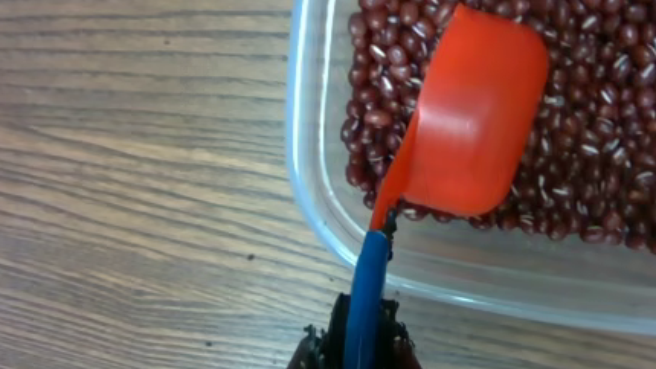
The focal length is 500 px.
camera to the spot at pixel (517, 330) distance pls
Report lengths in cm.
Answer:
20.4
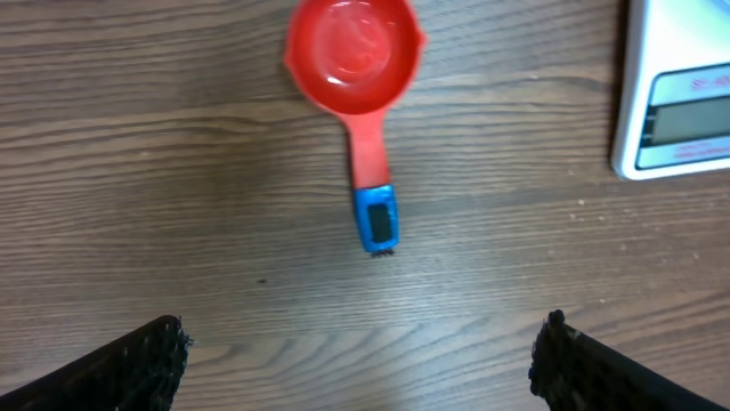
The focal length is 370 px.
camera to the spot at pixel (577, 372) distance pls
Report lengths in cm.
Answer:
7.8
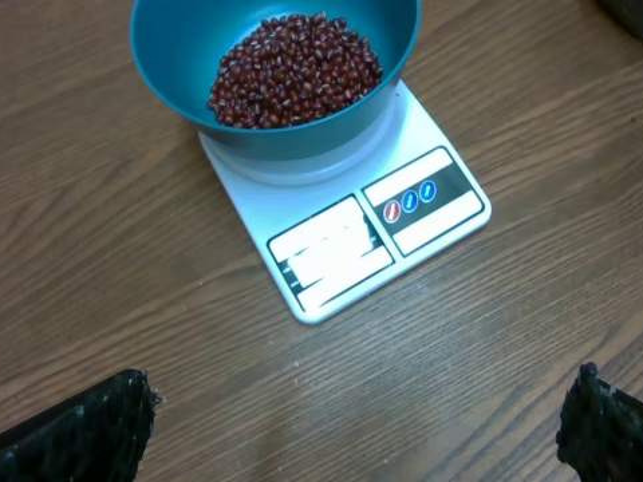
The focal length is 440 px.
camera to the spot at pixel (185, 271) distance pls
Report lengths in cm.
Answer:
31.5
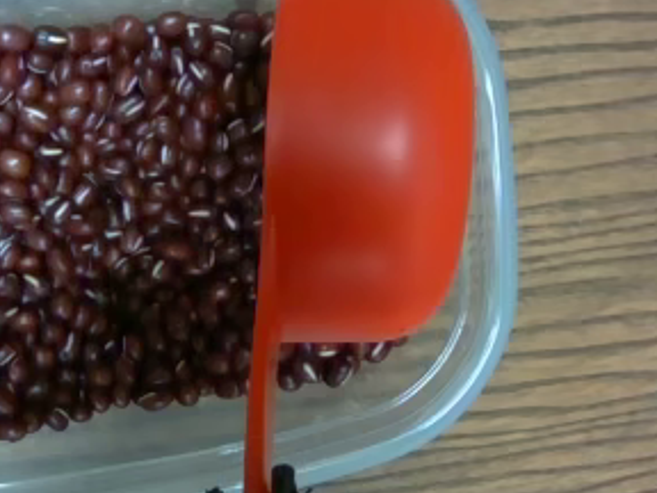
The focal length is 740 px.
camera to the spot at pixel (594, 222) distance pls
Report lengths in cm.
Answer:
25.5
